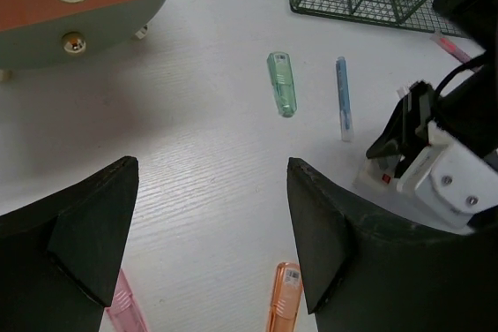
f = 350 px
How far does the camera sit from the blue pen? Roughly is fine.
0.43 metres.
Is the blue pen to the gripper's left or to its right?
Right.
